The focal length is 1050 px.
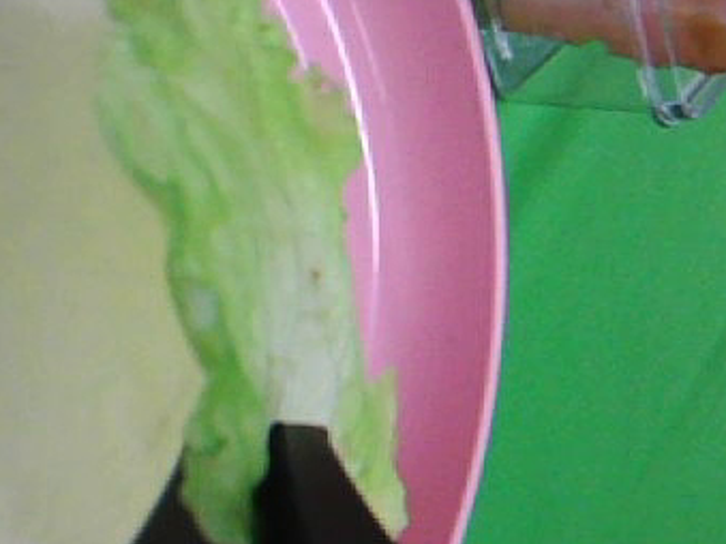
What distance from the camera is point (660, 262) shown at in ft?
1.155

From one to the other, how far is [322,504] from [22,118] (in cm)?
6.9

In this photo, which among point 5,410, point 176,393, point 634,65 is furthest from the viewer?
point 634,65

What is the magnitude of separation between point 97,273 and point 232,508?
0.059 m

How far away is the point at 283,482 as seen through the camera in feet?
0.336

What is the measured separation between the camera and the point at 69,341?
145 mm

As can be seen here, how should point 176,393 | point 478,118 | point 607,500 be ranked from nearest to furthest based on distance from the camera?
point 176,393 < point 478,118 < point 607,500

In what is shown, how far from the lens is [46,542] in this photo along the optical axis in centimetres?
15.0

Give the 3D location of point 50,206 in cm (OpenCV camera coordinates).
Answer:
(-4.2, -0.9, 13.8)

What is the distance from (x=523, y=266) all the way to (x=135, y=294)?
0.158 m

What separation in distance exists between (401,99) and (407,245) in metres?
0.031

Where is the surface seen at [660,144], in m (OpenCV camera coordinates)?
(0.094, -0.041, 0.347)

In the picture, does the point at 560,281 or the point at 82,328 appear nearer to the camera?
the point at 82,328

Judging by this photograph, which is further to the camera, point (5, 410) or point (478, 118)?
point (478, 118)

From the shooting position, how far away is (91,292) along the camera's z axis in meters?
0.146

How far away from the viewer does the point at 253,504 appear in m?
0.102

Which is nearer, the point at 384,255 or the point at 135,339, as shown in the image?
the point at 135,339

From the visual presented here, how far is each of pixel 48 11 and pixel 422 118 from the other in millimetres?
96

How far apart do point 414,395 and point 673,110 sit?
0.087 metres

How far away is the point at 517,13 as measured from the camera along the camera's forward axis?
0.259 meters

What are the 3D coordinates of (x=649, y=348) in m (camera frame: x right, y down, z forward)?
(0.090, 0.024, 0.349)

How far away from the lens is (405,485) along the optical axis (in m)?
0.222

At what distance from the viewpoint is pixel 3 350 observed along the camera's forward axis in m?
0.137
